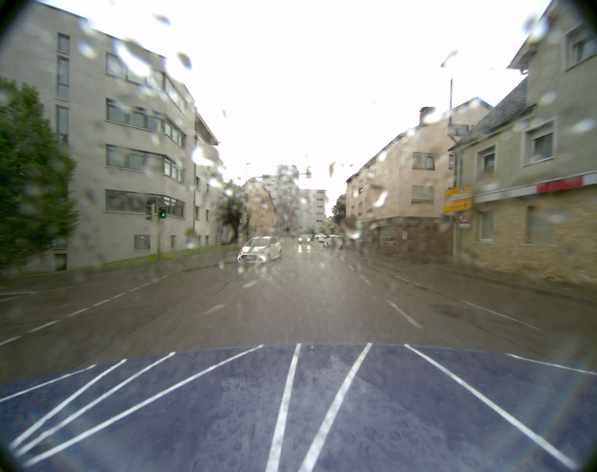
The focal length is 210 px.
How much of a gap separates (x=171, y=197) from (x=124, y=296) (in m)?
11.6

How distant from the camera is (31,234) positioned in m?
9.07

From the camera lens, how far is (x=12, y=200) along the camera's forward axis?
8.44m

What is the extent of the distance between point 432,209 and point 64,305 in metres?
20.8

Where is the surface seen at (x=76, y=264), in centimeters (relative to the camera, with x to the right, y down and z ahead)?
(-1367, 159, 1283)

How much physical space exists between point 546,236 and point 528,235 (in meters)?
0.51

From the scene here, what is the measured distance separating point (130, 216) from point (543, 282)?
21463 mm

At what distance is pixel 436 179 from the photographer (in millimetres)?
16810

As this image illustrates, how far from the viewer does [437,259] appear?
16938 millimetres

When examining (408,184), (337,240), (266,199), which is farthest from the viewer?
(266,199)

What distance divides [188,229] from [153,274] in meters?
9.79

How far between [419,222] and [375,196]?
576 centimetres

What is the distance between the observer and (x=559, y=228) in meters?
7.19

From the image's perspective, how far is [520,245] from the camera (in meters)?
8.33

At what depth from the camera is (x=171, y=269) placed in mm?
10655

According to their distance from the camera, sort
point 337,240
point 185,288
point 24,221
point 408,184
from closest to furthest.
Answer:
point 185,288, point 24,221, point 408,184, point 337,240

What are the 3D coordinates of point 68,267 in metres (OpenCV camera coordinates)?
(-13.99, 1.77, 12.67)

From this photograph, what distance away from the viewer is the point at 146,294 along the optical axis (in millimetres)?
6555

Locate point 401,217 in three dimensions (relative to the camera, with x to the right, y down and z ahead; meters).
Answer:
(8.17, -1.69, 16.75)

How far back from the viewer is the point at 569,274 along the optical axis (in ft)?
22.6

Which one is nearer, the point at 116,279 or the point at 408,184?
the point at 116,279

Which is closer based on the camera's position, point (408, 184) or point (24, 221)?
point (24, 221)

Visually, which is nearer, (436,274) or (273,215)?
(436,274)
